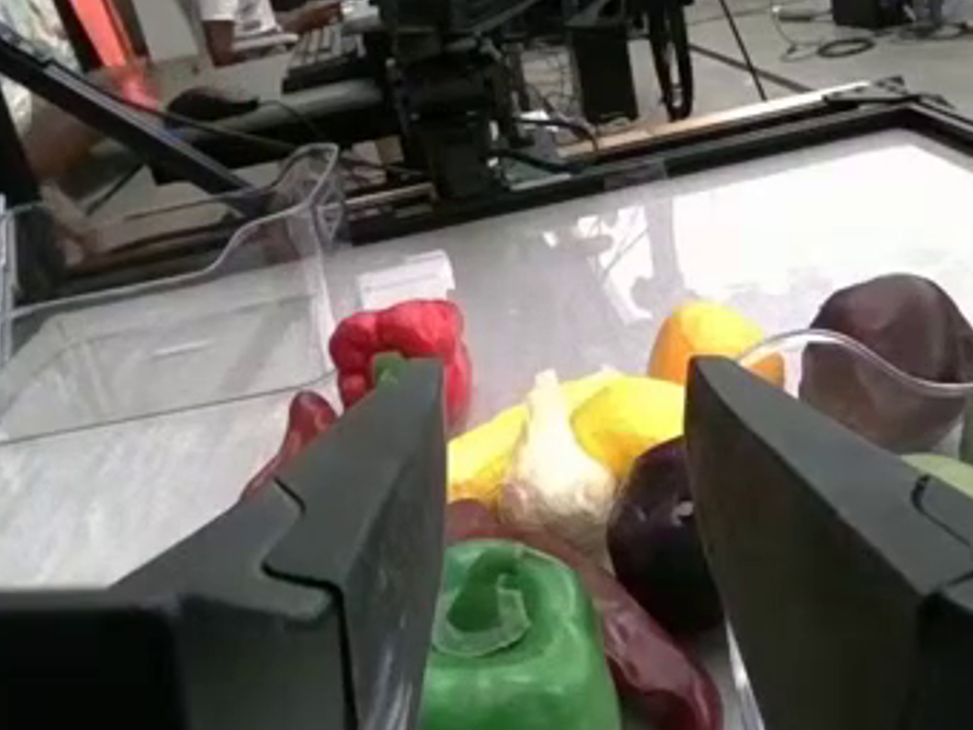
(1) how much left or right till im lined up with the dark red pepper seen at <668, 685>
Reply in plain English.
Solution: Probably 43 millimeters right.
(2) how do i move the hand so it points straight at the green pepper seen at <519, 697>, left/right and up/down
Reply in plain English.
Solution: Slide 2 millimeters left and 115 millimeters down.
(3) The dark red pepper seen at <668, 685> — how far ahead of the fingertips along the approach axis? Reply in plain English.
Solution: Close to 108 millimeters.
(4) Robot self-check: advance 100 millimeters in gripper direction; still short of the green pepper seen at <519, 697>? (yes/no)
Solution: No
